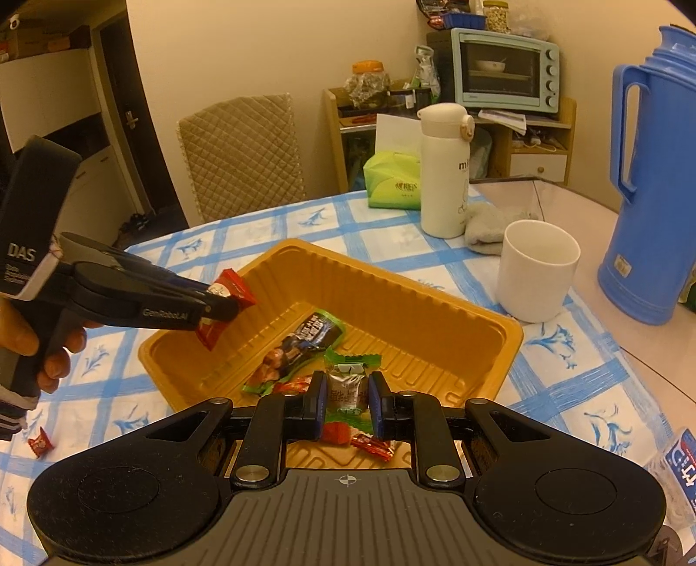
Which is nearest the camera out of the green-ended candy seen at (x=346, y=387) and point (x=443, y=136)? the green-ended candy seen at (x=346, y=387)
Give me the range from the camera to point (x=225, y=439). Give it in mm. 79mm
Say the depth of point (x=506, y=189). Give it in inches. 22.4in
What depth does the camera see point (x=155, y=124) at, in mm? 1071mm
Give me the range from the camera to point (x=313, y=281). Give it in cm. 35.8cm
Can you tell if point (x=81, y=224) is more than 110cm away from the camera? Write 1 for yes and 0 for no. 1
